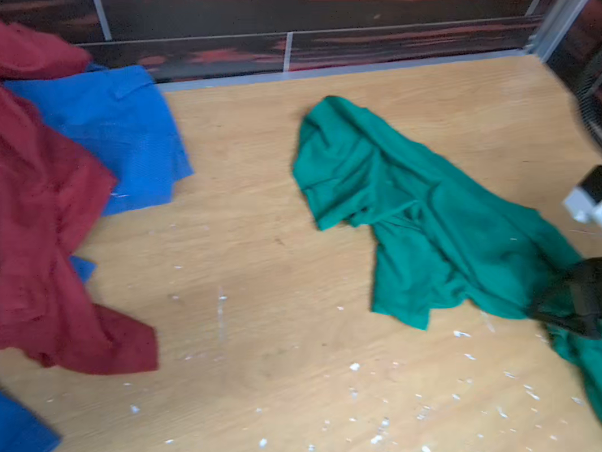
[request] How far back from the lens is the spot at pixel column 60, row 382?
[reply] 11.9 in
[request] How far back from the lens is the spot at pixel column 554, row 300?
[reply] 15.2 in
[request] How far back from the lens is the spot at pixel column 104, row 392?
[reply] 12.0 in
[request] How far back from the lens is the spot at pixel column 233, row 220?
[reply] 16.5 in
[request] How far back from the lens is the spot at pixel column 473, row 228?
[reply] 17.6 in
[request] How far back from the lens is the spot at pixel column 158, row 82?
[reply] 20.5 in
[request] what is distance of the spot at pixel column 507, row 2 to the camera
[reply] 24.7 in
